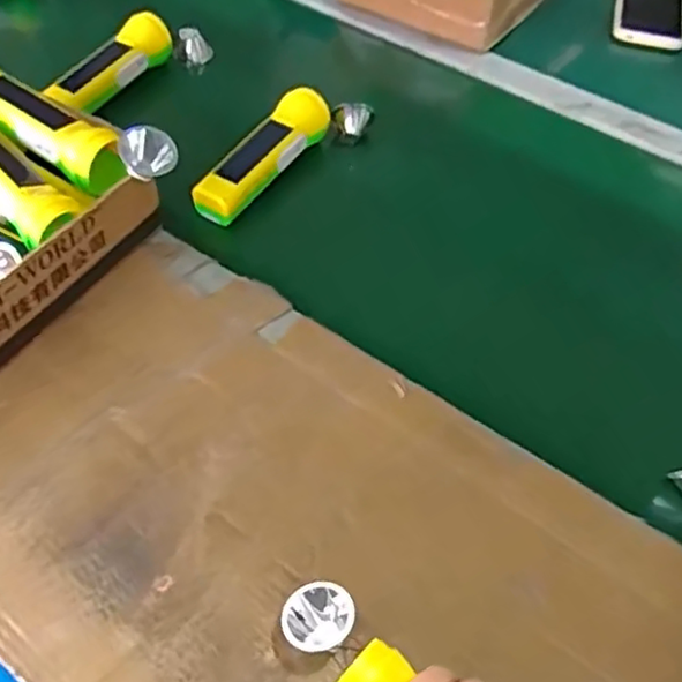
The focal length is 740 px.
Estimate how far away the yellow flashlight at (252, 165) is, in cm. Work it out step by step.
Endpoints: (323, 97), (204, 217)
Real size ≈ 16.0 cm
Size in pixels = √((323 - 204)² + (217 - 97)²) = 169 px
Depth = focal length × real size / size in pixels = 740 × 16.0 / 169 = 70.1 cm
